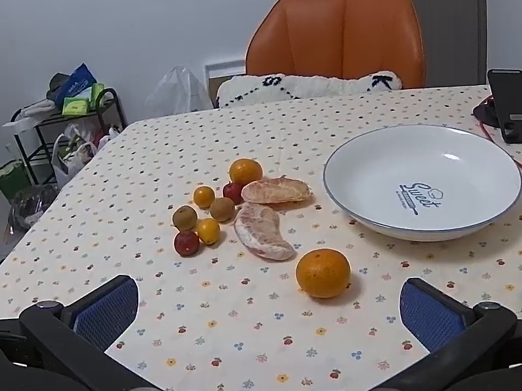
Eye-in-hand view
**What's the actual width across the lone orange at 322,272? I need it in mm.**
approximately 44 mm

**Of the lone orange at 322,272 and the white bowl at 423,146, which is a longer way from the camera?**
the white bowl

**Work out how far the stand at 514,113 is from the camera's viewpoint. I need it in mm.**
approximately 487 mm

